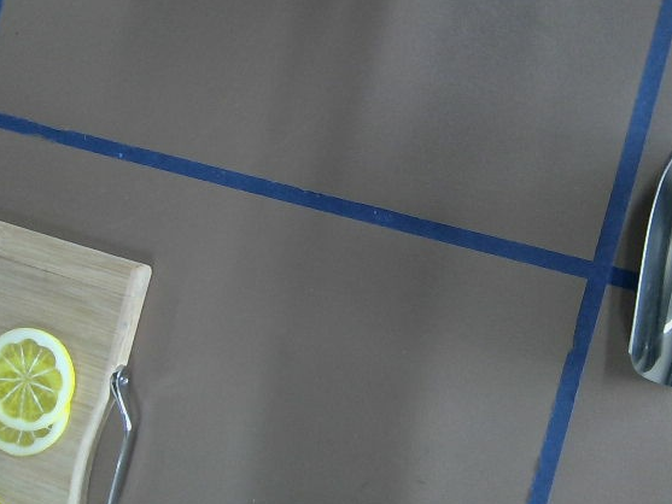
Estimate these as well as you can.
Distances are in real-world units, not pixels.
The distance of the spot at pixel [385, 58] from the spot at pixel [483, 57] is about 56mm.
The spot at pixel [494, 176] and the spot at pixel [473, 212] are 23mm apart.
The camera sees the spot at pixel [473, 212] at a depth of 315mm.
